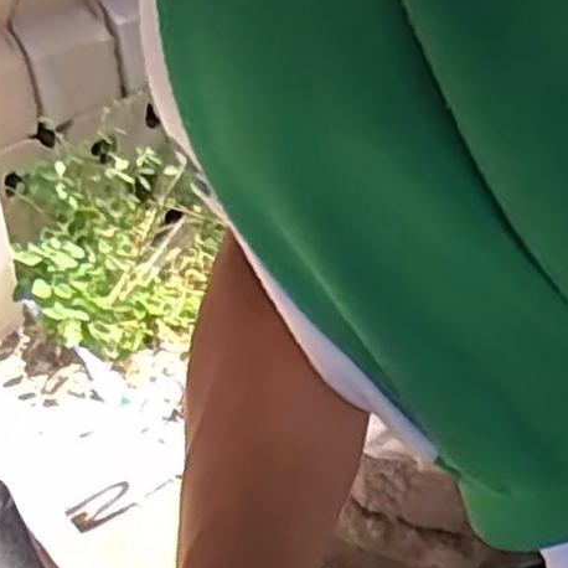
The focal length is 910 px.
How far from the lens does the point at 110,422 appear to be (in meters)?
0.786

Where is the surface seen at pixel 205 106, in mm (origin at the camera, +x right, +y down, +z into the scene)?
(-20, -44, 233)

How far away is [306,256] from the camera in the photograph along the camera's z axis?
0.822 feet

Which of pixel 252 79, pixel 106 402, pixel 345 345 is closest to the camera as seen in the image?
pixel 252 79

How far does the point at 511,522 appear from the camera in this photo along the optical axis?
37.4cm

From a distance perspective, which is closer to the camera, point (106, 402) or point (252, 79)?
point (252, 79)

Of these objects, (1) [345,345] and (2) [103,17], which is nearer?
(1) [345,345]

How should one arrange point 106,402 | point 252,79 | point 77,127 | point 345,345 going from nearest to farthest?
1. point 252,79
2. point 345,345
3. point 106,402
4. point 77,127

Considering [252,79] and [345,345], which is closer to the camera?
[252,79]

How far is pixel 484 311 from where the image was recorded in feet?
0.839

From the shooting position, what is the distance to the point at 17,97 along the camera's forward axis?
0.907 metres

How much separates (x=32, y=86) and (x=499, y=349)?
0.760m

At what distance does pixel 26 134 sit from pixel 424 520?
1.861 ft

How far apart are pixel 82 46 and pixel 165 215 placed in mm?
193

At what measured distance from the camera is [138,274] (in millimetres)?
953

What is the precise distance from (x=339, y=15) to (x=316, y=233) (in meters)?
0.057

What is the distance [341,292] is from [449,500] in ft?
1.227

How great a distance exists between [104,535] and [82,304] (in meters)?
0.252

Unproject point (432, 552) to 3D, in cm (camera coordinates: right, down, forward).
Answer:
(9.9, 17.9, 60.3)

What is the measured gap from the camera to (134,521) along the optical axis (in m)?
0.715

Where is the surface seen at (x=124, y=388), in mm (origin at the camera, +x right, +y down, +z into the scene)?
(-152, 99, 850)

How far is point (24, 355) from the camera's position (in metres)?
0.878

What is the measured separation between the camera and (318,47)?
0.213m
